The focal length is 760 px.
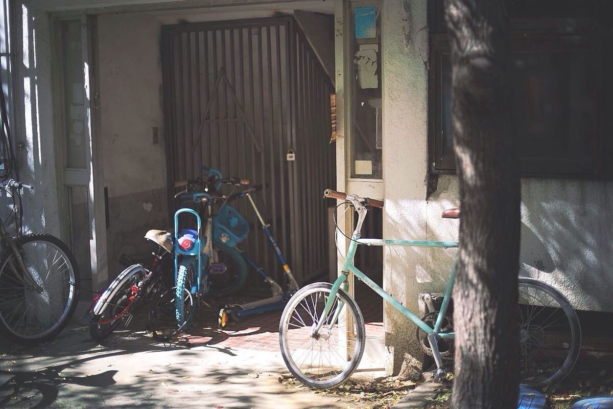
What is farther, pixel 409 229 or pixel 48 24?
pixel 48 24

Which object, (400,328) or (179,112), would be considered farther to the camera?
(179,112)

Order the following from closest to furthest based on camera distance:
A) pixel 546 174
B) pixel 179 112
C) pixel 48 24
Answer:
pixel 546 174, pixel 48 24, pixel 179 112

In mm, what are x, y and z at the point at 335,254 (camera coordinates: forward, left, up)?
(8781, -334, -582)

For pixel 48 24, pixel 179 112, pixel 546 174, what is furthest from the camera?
pixel 179 112

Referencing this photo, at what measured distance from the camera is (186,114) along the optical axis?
8.93 meters

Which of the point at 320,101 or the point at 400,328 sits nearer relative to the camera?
the point at 400,328

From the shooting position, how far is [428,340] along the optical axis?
571 centimetres

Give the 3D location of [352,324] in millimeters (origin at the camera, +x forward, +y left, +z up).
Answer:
(6383, -384, -1012)

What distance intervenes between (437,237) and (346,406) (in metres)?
1.47

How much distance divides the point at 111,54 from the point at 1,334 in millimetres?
3110

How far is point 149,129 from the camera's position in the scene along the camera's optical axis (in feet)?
28.9

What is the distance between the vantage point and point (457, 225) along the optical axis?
19.1 ft

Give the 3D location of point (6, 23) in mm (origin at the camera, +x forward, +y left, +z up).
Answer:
(7578, 2996, 1808)

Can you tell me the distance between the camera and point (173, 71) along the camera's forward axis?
29.2 feet

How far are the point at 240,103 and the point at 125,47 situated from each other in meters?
1.40

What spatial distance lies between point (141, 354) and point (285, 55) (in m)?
3.64

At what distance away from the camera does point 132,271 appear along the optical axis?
6.87 m

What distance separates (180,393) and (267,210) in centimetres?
339

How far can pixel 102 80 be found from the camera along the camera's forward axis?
8070mm

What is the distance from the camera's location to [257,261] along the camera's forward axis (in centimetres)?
894

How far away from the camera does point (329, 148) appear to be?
9336 mm

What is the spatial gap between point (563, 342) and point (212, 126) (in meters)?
4.77
